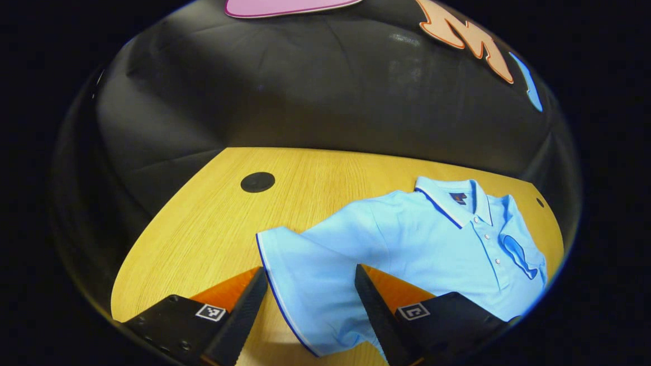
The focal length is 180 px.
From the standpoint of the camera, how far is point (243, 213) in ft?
0.601

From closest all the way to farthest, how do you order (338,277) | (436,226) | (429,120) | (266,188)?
(338,277) → (436,226) → (266,188) → (429,120)

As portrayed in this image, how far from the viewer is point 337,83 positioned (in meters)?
0.263

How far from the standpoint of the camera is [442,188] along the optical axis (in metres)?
0.253

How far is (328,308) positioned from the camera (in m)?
0.103

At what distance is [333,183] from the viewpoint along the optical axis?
24.8 centimetres

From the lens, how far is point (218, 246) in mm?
140

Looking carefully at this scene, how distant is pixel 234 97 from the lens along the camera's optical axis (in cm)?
27.2

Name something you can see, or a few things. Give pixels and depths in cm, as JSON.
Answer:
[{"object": "light blue polo shirt", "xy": [413, 240], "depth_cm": 16.4}, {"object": "wooden table", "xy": [207, 223], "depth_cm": 16.1}, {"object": "round black grommet", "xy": [257, 182], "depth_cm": 23.6}]

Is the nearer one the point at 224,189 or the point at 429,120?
the point at 224,189

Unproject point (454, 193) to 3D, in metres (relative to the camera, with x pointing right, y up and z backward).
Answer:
(0.221, -0.015, -0.247)

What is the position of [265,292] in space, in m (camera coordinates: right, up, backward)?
(-0.049, -0.103, -0.117)

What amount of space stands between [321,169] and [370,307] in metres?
0.226

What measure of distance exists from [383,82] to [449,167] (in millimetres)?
256

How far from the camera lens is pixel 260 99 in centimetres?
28.1

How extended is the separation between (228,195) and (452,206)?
0.310 meters

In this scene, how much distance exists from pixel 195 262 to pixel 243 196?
110 millimetres

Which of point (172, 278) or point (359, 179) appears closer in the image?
point (172, 278)
